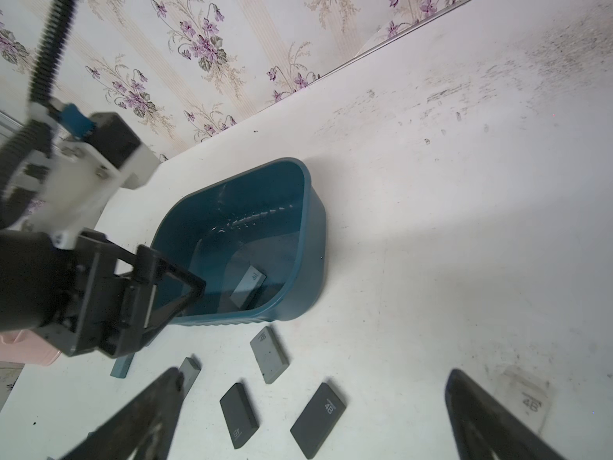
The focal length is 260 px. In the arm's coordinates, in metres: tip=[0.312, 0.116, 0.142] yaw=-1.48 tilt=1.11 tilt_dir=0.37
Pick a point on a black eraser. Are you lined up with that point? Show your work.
Black eraser: at (310, 430)
Going straight down, the gripper lands at: (401, 401)
Offset right in the picture ~ -0.074 m
Offset up in the picture ~ -0.018 m
Picture right, in the arm's axes = (cos(yaw), sin(yaw)) = (cos(-1.48), sin(-1.48)) = (0.091, -0.996)
Picture up, in the arm's axes = (-sin(yaw), cos(yaw)) = (0.996, 0.091)
Move = offset right * picture right + offset up * picture up = -0.074 * (0.091, -0.996) + (-0.018) * (0.996, 0.091) = (-0.025, 0.072) m
Goal = tip + move = (0.312, 0.116) + (-0.025, 0.072) = (0.287, 0.188) m
Length of the move = sqrt((-0.025)**2 + 0.072**2) = 0.076 m
Lined up (within 0.02 m)? 0.076 >= 0.02, so no
